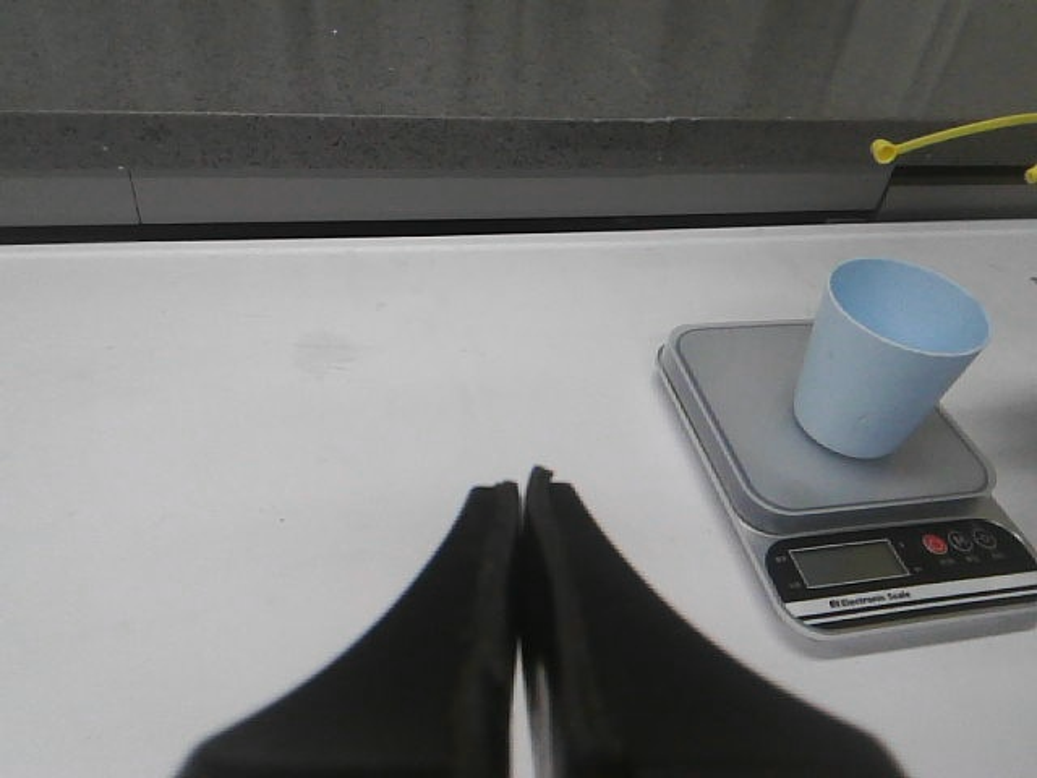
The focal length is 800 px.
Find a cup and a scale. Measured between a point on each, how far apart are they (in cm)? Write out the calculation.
Cup: pixel (901, 363), depth ≈ 36.0 cm
Scale: pixel (891, 550), depth ≈ 39.3 cm
Gap across the image ≈ 9.2 cm
Depth gap = 39.3 - 36.0 = 3.3 cm
Total distance = sqrt(gap across the image^2 + depth gap^2) = sqrt(9.2^2 + 3.3^2) = 9.8 cm
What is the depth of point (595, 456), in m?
0.44
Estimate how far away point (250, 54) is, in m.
0.57
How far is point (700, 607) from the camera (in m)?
0.38
